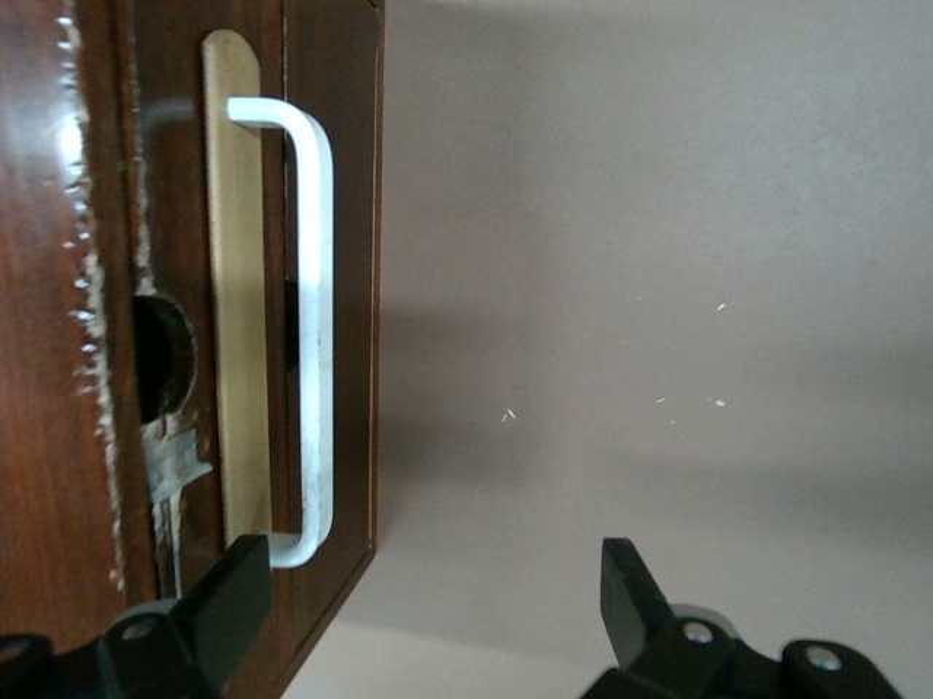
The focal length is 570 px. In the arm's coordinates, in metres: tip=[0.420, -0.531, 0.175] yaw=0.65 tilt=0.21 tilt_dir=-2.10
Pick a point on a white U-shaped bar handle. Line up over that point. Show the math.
White U-shaped bar handle: pixel (289, 549)
Going straight down, the gripper lands at: (513, 406)
Gap right in the image ≈ -0.066 m
Gap up in the image ≈ -0.018 m
Image right, in the arm's axes = (cos(yaw), sin(yaw)) = (cos(0.65), sin(0.65)) = (0.796, 0.605)
Image up, in the arm's axes = (-sin(yaw), cos(yaw)) = (-0.605, 0.796)
Move = gap right · image right + gap up · image up = -0.066 · (0.796, 0.605) + (-0.018) · (-0.605, 0.796) = (-0.042, -0.054) m
New position = tip + move = (0.420, -0.531) + (-0.042, -0.054) = (0.378, -0.585) m
Distance to move = √((-0.042)² + (-0.054)²) = 0.068 m
Already lined up (within 0.02 m)? 0.068 ≥ 0.02, so no
